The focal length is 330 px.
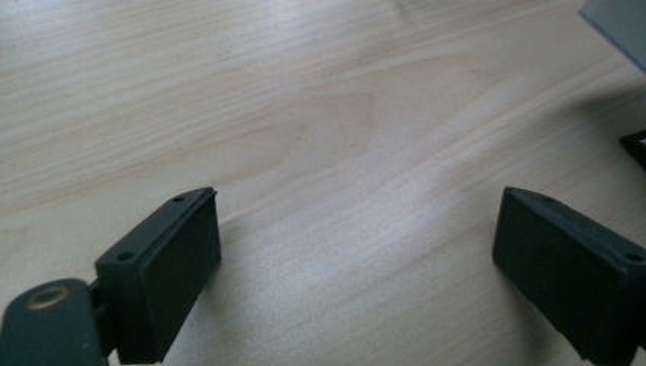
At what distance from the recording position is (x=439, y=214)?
108 millimetres

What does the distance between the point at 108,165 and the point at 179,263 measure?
0.070 metres

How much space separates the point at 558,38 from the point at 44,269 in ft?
0.710

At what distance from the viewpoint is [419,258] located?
0.334 feet

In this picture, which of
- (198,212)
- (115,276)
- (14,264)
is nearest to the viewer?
(115,276)

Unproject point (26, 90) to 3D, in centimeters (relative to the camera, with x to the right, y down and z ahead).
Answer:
(-12.0, -3.7, 13.3)

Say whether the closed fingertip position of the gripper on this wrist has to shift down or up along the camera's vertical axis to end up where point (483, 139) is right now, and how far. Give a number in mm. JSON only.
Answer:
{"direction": "up", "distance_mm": 24}

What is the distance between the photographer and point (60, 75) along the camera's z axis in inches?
5.38

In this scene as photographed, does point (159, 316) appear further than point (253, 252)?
No

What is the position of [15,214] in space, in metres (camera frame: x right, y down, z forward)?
(-0.102, 0.010, 0.108)

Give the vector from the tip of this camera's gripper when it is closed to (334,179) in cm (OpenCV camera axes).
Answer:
(-0.6, -0.9, 0.1)

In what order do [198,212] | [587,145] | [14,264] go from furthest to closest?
[587,145] → [14,264] → [198,212]

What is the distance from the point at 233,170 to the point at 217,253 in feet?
0.101

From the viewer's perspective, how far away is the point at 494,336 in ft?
0.302

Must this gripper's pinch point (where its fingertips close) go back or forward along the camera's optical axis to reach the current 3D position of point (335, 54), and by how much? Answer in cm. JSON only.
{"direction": "forward", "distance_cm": 2.8}

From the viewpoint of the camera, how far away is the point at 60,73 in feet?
0.450

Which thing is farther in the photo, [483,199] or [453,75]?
[453,75]

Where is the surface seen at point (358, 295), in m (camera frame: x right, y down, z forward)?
(0.010, 0.033, 0.097)

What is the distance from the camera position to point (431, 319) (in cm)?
9.4

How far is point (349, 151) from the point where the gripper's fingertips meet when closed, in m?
0.020

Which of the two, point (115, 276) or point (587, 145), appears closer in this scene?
point (115, 276)

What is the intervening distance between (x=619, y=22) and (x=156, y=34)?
0.550 ft

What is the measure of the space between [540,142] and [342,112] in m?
0.074

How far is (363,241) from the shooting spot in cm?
10.4

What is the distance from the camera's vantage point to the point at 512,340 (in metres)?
0.091

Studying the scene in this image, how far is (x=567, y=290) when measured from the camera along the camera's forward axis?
0.223 ft

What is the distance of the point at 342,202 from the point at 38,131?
0.117 m
